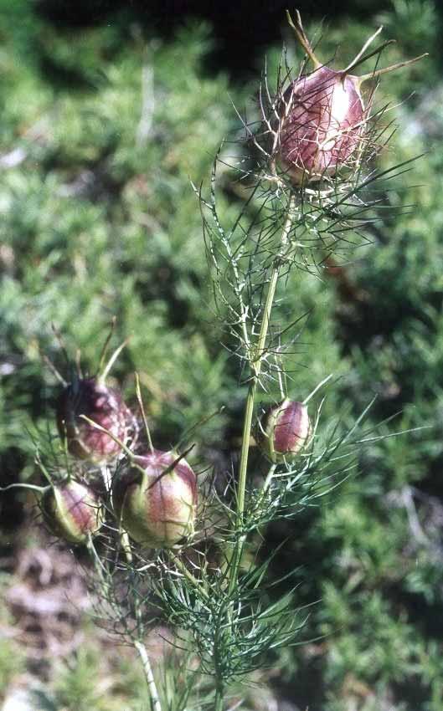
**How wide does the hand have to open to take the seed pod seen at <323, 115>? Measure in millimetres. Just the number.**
21

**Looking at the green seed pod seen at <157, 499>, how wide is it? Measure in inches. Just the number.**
0.8

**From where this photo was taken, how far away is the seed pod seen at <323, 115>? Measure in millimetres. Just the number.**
282

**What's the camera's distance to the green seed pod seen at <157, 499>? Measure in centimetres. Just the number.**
28.6

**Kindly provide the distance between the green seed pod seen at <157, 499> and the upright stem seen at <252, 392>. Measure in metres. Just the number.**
0.035

